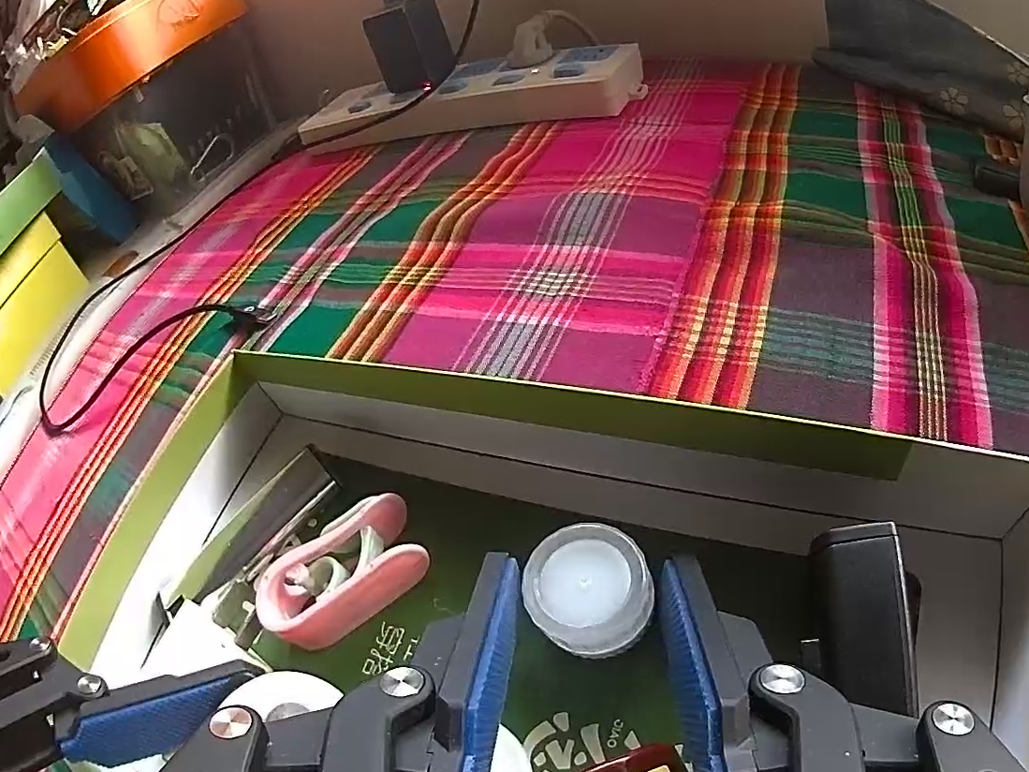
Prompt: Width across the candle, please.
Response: 29 millimetres

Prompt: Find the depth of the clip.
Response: 128 millimetres

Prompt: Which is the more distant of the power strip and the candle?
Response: The power strip

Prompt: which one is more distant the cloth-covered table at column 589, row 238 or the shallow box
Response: The cloth-covered table

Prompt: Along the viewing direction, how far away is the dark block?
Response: 92 millimetres

